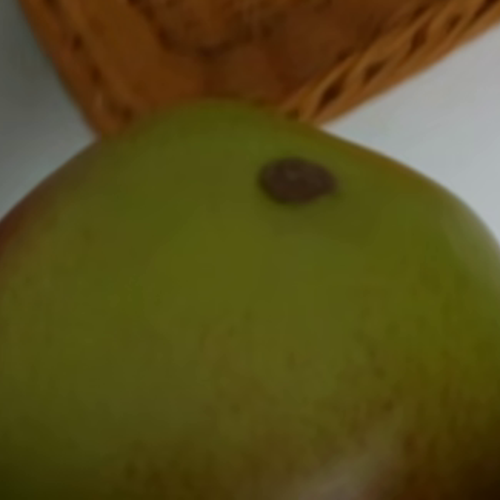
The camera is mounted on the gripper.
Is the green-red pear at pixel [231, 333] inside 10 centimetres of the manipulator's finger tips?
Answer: yes
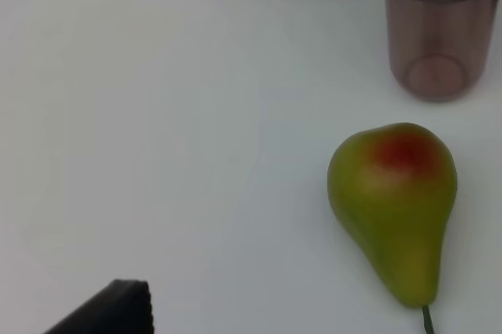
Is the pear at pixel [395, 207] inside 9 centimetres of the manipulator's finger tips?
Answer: no
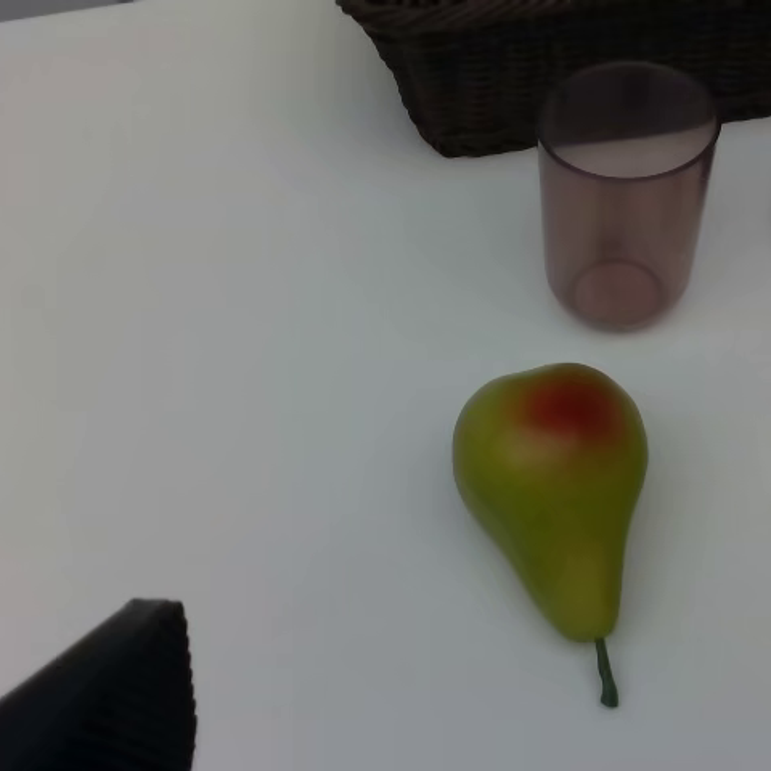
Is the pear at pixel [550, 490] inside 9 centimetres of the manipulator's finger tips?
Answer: no
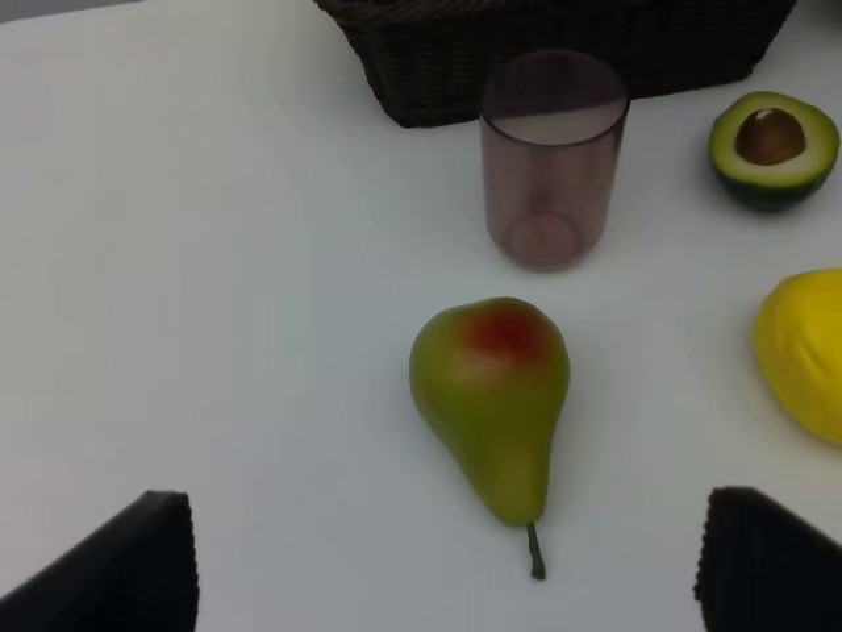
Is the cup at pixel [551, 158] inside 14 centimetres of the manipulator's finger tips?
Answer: no
